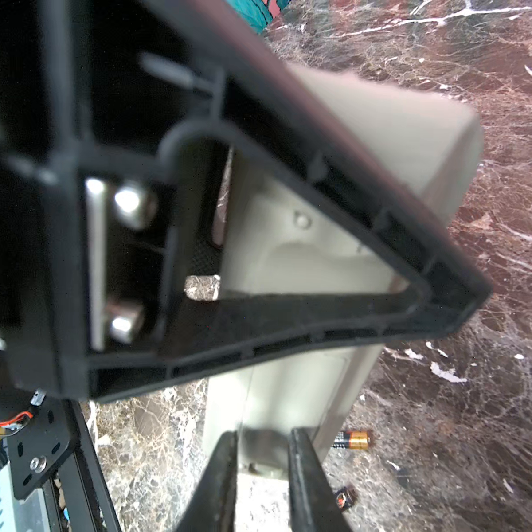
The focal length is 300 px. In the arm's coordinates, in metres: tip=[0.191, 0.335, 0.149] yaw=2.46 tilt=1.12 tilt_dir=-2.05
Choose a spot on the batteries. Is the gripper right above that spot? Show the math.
Batteries: pixel (354, 440)
Going straight down, the gripper lands at: (256, 446)
Offset right in the picture ≈ 0.016 m
Offset up in the picture ≈ 0.017 m
Picture right, in the arm's axes = (cos(yaw), sin(yaw)) = (cos(2.46), sin(2.46)) = (-0.777, 0.630)
Picture up, in the arm's axes = (-sin(yaw), cos(yaw)) = (-0.630, -0.777)
Move = offset right * picture right + offset up * picture up = 0.016 * (-0.777, 0.630) + 0.017 * (-0.630, -0.777) = (-0.023, -0.003) m
New position = tip + move = (0.191, 0.335) + (-0.023, -0.003) = (0.168, 0.332) m
Distance to move = sqrt((-0.023)^2 + (-0.003)^2) = 0.023 m
Lined up (within 0.02 m)? 0.023 >= 0.02, so no
